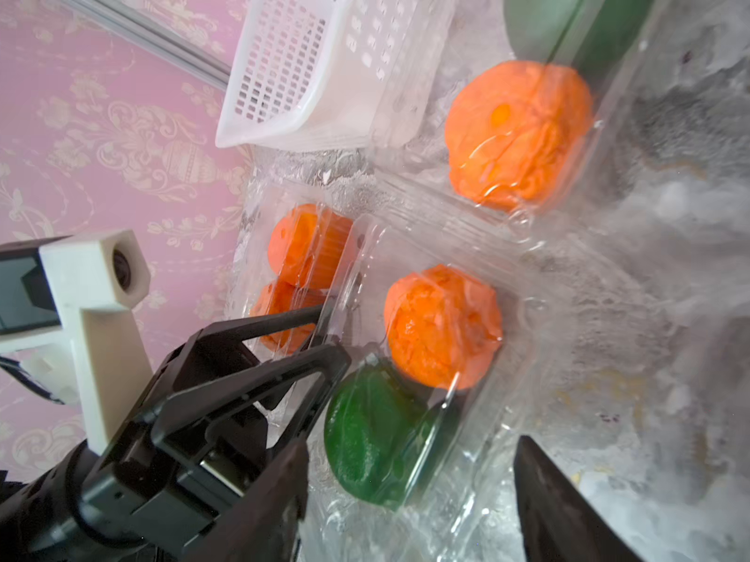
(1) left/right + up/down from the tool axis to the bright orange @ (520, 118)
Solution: Right by 47mm, then up by 84mm
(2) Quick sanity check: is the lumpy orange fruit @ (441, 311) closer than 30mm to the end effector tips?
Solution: Nope
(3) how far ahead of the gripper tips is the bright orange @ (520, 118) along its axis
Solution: 84mm
